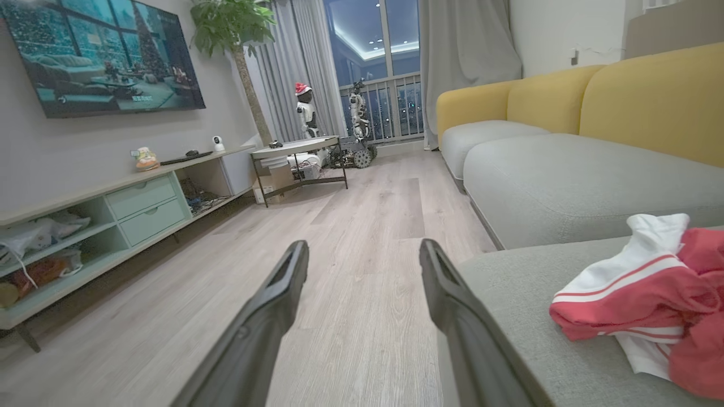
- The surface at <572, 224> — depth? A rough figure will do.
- Roughly 25 inches from the viewpoint.
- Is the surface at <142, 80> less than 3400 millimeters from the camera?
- yes
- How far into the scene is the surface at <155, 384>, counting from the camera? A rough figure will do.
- 32 inches.
